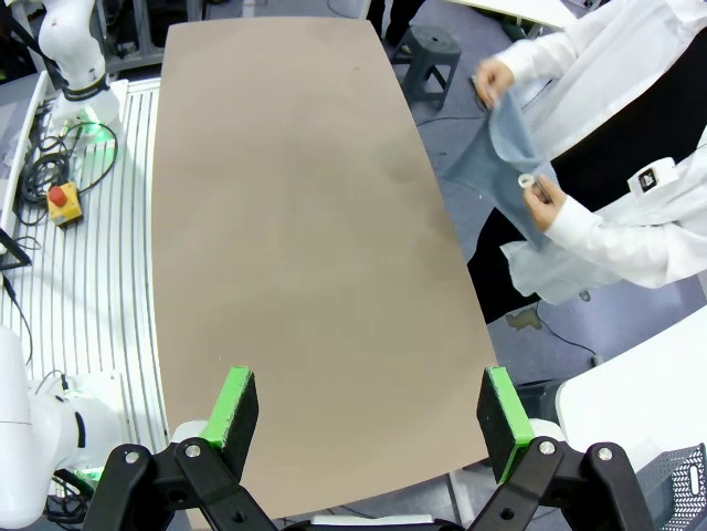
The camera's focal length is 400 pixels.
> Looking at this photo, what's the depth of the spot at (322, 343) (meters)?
0.666
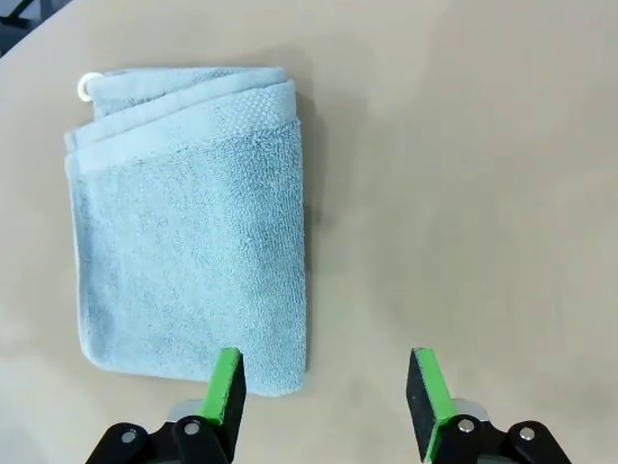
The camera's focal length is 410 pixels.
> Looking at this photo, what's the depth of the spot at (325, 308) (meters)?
0.233
